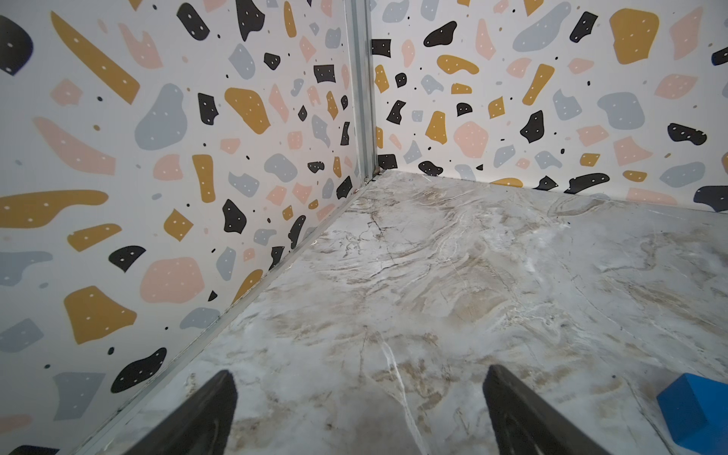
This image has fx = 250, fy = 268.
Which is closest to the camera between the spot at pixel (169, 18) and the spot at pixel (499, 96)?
spot at pixel (169, 18)
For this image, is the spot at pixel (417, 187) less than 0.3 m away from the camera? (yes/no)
no
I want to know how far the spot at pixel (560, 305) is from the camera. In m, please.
0.241
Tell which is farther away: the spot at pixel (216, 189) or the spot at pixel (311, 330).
spot at pixel (216, 189)
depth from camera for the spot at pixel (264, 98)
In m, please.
0.334
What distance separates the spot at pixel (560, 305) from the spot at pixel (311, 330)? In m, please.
0.237
